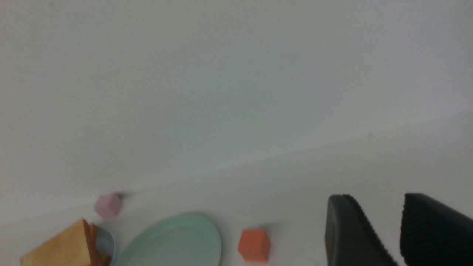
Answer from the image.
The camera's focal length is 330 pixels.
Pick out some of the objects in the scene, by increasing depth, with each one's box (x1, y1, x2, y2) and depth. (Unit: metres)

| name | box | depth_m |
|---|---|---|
| orange cube | [238, 229, 270, 263] | 0.478 |
| light green plate | [116, 214, 221, 266] | 0.577 |
| gray bowl | [96, 226, 118, 266] | 0.627 |
| pink cube | [94, 193, 122, 219] | 0.673 |

